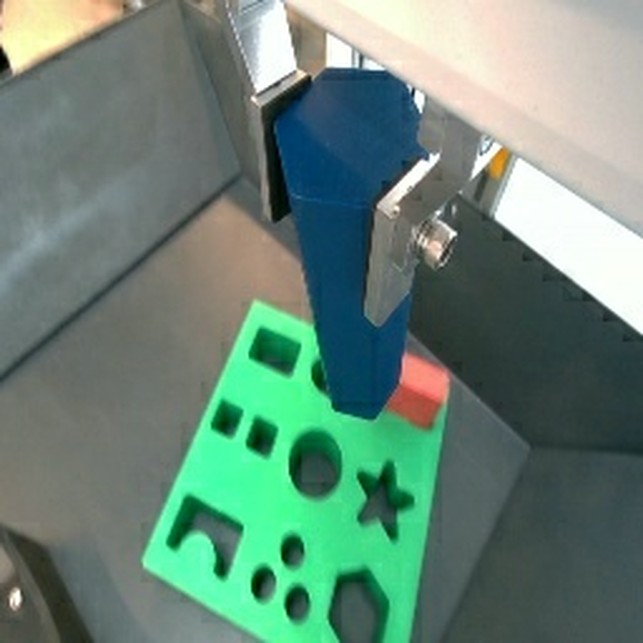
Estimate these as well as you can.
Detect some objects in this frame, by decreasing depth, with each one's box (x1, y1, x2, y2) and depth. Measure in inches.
- red block: [387, 354, 450, 430], 14.2 in
- green shape sorting board: [143, 301, 447, 643], 14.1 in

